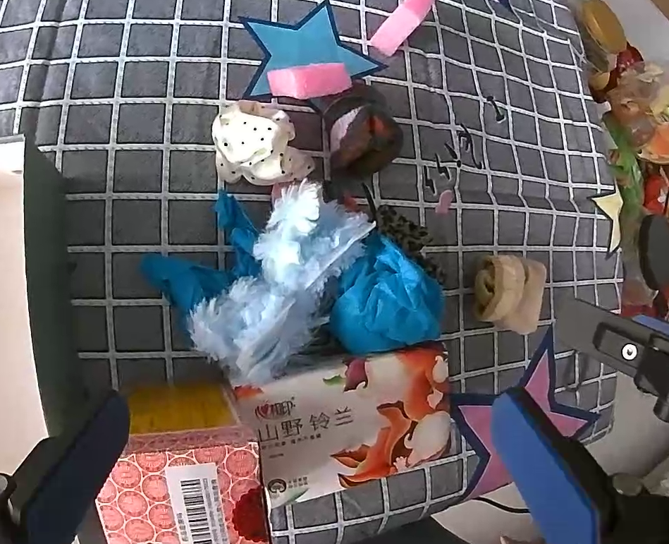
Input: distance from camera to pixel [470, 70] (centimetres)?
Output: Looks like 40.3 centimetres.
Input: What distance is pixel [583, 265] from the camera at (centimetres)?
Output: It's about 44.8 centimetres away.
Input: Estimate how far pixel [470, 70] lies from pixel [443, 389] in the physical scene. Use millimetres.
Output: Looks like 319 millimetres.
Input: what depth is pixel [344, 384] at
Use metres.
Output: I'd estimate 0.275 metres.
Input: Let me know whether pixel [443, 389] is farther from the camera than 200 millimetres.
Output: yes
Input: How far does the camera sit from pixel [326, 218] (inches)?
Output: Pixel [326, 218] sits about 10.6 inches away.
